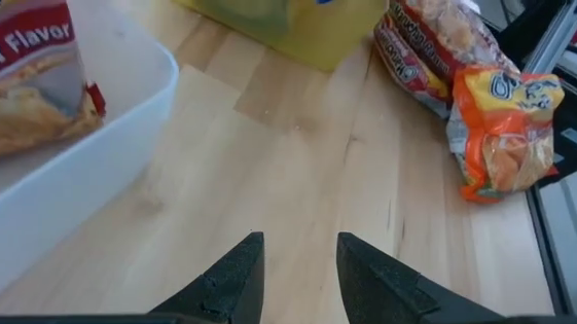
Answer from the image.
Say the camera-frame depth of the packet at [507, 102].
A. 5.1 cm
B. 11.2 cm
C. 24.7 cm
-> C
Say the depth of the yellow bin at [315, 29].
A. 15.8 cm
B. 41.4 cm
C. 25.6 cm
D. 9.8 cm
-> C
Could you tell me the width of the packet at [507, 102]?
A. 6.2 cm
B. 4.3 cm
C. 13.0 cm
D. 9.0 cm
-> D
